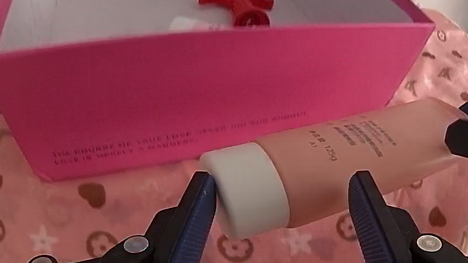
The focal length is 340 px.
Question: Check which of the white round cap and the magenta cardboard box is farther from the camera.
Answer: The magenta cardboard box

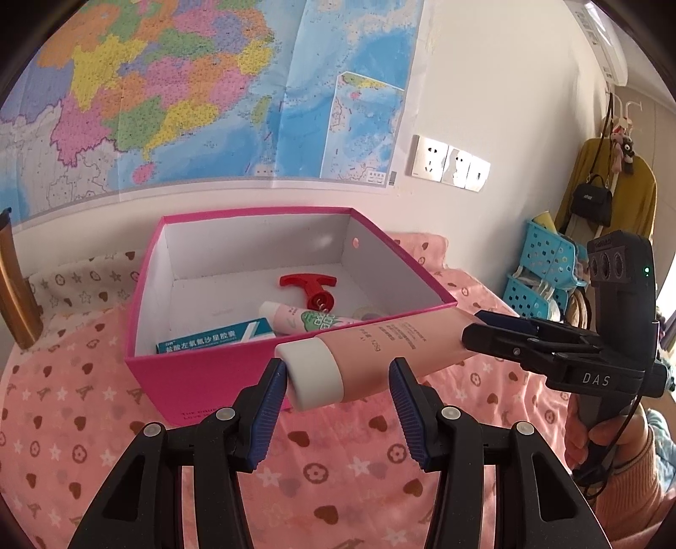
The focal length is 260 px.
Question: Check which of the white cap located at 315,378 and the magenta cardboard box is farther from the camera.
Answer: The magenta cardboard box

